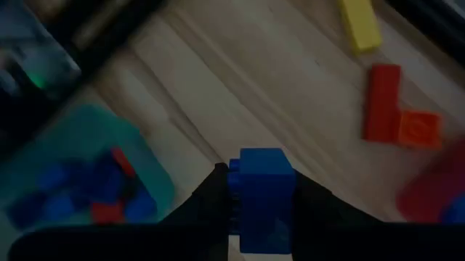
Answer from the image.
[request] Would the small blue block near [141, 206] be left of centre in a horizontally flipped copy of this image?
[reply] No
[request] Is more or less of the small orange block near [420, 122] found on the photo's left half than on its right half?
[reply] Less
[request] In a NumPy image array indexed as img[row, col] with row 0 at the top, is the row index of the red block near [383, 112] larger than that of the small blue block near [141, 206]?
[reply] No
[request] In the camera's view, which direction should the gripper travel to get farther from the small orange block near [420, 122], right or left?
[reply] Left
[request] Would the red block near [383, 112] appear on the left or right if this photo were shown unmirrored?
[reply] Right
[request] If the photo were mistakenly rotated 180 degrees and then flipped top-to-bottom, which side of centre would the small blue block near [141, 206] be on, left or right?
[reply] Right
